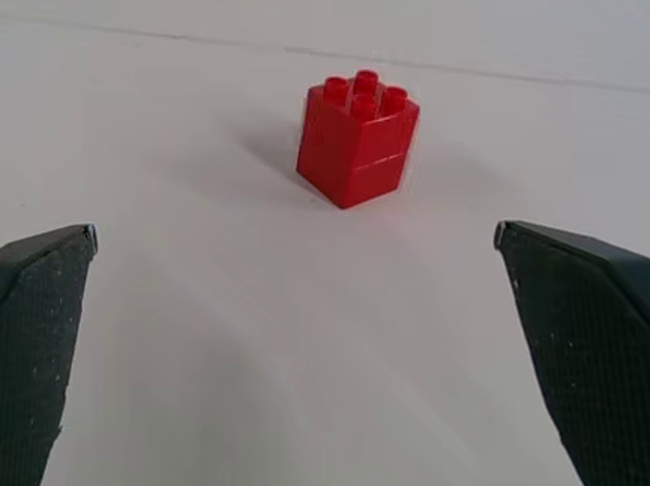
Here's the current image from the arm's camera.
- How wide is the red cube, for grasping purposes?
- I'd say 4.0 centimetres.
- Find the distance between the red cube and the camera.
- About 20.0 centimetres.
